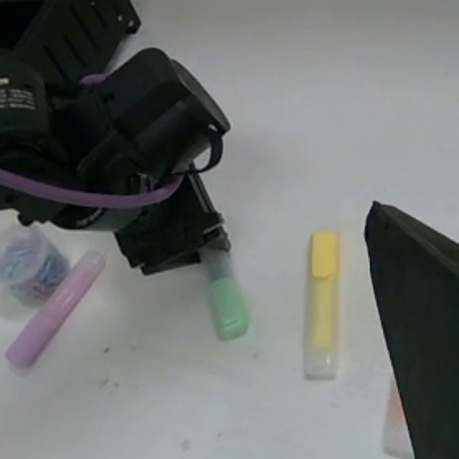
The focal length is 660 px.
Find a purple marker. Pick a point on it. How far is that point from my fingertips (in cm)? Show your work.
Where the fingertips would meet: at (178, 222), depth ≈ 14.9 cm
Purple marker: at (42, 327), depth ≈ 56.6 cm
Forward = object depth - fingertip depth = 56.6 - 14.9 = 41.7 cm
Right of the fingertips ≈ -13.3 cm
Down from the fingertips ≈ 14.6 cm
Straight-line distance = sqrt(forward^2 + right^2 + down^2) = sqrt(41.7^2 + (-13.3)^2 + 14.6^2) = 46.1 cm
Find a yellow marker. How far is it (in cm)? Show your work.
Position in the image: (324, 266)
Edge pixels: (320, 379), (323, 230)
Span in the image = sqrt((323 - 320)^2 + (379 - 230)^2) = 149 px
Real span ≈ 11.7 cm
Depth = focal length * real span / span in the image = 660 * 11.7 / 149 = 51.8 cm
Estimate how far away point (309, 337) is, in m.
0.493
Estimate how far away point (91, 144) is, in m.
0.387
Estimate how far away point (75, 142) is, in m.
0.391
